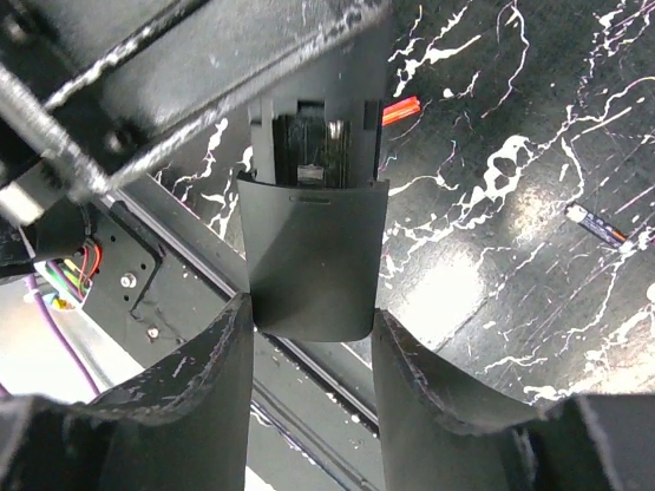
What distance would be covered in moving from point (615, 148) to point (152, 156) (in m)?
0.282

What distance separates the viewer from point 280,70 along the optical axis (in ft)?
0.347

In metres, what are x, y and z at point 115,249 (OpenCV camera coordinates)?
(-0.196, 0.004, 0.425)

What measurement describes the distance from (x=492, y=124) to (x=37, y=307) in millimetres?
473

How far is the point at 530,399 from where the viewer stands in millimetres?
330

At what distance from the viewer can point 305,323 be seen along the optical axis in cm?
14.0

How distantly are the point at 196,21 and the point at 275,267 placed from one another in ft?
0.210

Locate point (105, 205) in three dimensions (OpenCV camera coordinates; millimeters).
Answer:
(-206, -36, 427)

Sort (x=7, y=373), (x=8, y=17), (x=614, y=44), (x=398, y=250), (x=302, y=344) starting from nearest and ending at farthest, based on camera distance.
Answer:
(x=8, y=17) < (x=614, y=44) < (x=398, y=250) < (x=302, y=344) < (x=7, y=373)

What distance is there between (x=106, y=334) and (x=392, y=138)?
13.29 inches

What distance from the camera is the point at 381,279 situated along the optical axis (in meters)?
0.352

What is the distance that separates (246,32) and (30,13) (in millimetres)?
50

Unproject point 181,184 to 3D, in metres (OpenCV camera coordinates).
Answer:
(-0.126, -0.052, 0.398)

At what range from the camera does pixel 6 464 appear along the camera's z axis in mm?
31

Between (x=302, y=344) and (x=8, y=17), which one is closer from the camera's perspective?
(x=8, y=17)

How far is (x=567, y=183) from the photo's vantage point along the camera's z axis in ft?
0.977

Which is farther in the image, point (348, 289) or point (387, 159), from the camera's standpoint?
point (387, 159)

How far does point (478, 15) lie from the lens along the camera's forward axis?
0.299 m

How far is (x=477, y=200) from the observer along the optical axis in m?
0.318

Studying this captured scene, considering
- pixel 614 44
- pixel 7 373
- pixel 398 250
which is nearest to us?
pixel 614 44

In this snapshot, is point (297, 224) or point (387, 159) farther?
point (387, 159)

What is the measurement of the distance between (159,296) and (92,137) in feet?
1.101

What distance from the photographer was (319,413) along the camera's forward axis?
0.391 metres
